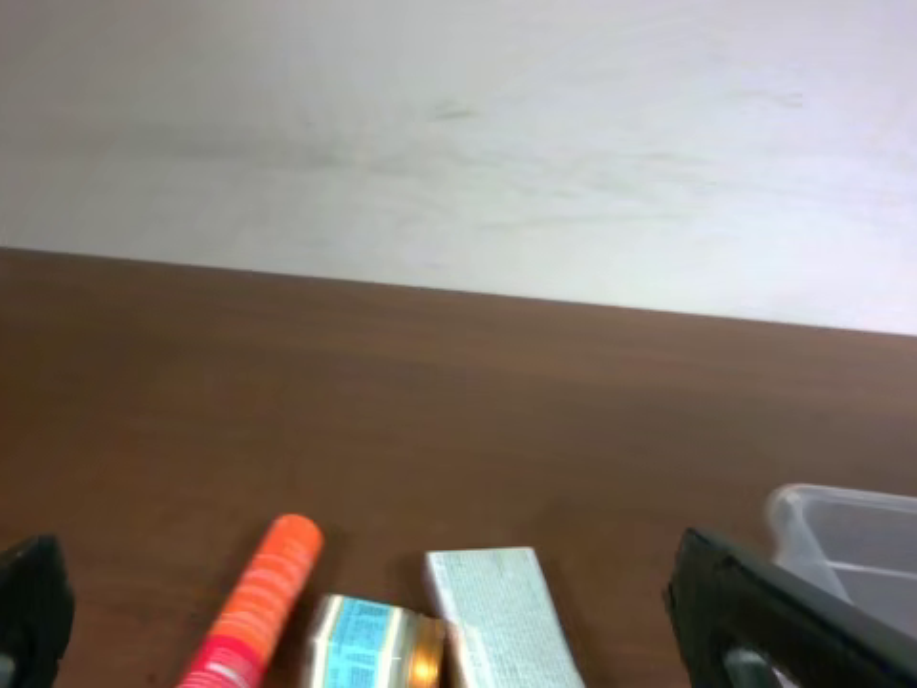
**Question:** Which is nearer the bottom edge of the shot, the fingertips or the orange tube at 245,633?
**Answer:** The orange tube at 245,633

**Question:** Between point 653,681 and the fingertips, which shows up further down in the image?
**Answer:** Point 653,681

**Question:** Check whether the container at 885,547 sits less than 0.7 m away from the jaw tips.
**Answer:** Yes

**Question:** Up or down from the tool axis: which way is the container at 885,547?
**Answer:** Down

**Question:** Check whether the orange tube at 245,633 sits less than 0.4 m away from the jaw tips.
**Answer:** Yes

